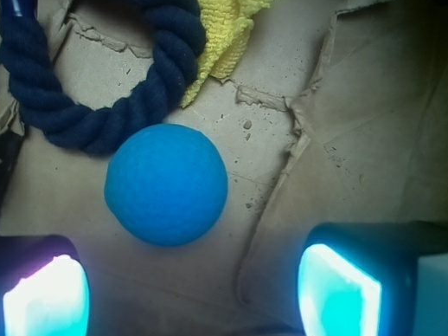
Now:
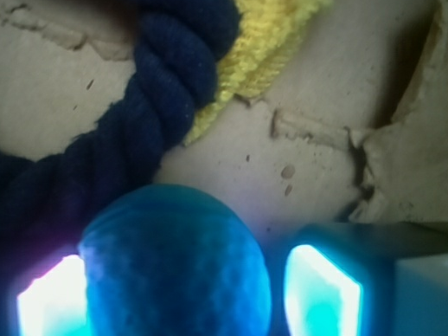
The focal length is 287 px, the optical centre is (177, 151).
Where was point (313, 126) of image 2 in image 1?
[262, 95]
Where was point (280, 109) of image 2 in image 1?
[240, 85]
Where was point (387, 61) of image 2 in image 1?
[313, 57]
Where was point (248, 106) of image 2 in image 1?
[221, 84]
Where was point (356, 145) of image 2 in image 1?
[288, 106]
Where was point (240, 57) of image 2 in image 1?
[210, 53]
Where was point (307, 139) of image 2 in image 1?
[259, 105]
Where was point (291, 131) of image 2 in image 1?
[248, 99]
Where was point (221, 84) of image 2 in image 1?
[200, 68]
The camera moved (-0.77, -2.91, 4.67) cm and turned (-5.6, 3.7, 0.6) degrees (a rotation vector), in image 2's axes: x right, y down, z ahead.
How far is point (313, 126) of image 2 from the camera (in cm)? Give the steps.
Same point in image 1: (262, 95)
Lens distortion: small
With the camera's turn undone = (262, 95) rotated by (5.6, -3.7, -0.6) degrees = (243, 66)
Shift in x = 243 - 313 = -70 px
Pixels from centre = 243 - 177 = 66 px
Depth = (focal length * move right - pixels from centre * move ahead) / shift = (287 * (-0.77) - 66 * 4.67) / (-70) = (-220.99 - 308.22) / (-70) = -529.21 / (-70) = 7.6 cm
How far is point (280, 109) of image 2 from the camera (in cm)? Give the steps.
Same point in image 1: (240, 85)
Lens distortion: small
With the camera's turn undone = (240, 85) rotated by (5.6, -3.7, -0.6) degrees = (221, 55)
Shift in x = 221 - 280 = -59 px
Pixels from centre = 221 - 177 = 44 px
Depth = (focal length * move right - pixels from centre * move ahead) / shift = (287 * (-0.77) - 44 * 4.67) / (-59) = (-220.99 - 205.48) / (-59) = -426.47 / (-59) = 7.2 cm
